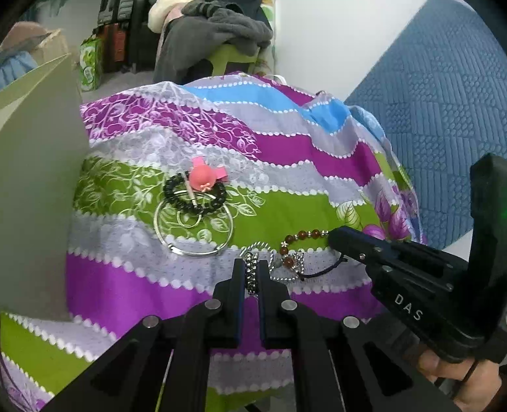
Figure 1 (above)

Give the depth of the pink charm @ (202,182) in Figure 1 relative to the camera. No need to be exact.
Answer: 7 inches.
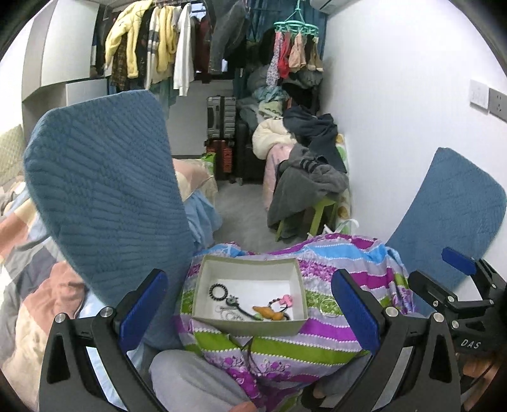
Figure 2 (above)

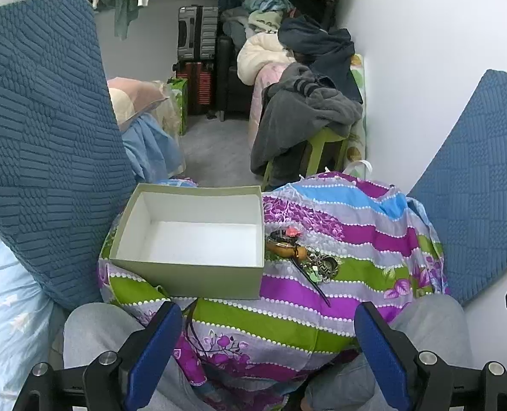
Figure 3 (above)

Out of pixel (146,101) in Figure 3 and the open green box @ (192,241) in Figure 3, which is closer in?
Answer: The open green box @ (192,241) in Figure 3.
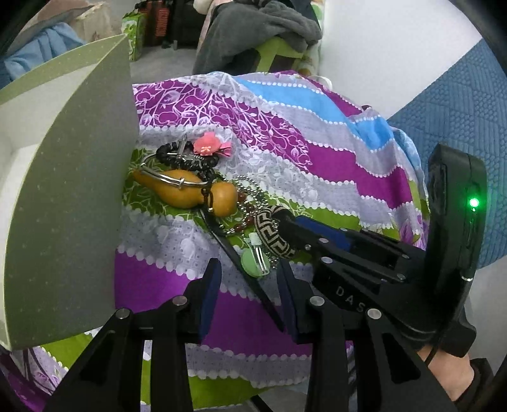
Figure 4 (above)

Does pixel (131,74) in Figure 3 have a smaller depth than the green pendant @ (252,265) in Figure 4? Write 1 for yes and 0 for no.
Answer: 0
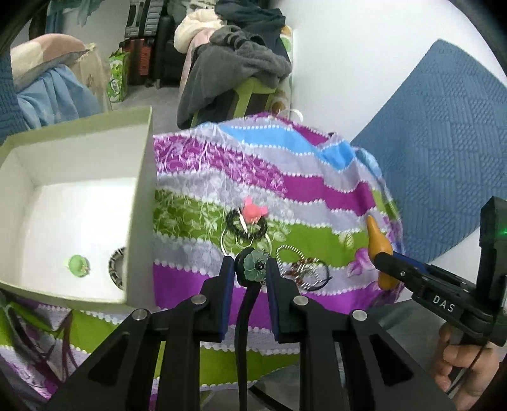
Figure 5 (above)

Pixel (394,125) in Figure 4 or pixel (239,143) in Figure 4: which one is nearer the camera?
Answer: Pixel (239,143) in Figure 4.
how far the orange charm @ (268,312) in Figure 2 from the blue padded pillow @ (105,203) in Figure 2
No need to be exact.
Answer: 17 inches.
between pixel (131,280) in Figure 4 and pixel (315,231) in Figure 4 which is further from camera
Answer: Pixel (315,231) in Figure 4.
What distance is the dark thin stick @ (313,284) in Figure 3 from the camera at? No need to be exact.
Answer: 19 inches.
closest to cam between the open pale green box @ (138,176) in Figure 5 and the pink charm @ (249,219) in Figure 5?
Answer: The open pale green box.
